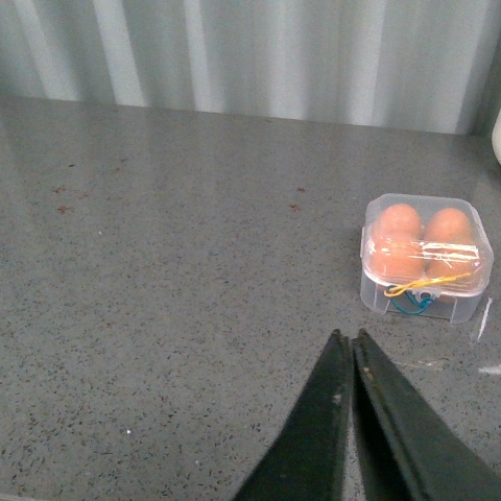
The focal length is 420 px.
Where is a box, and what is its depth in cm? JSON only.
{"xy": [426, 251], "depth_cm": 31.9}
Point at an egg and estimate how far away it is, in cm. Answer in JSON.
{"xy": [449, 227], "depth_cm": 34.1}
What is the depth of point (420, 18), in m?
0.654
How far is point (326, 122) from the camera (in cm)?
76.2
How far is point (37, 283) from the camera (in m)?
0.351
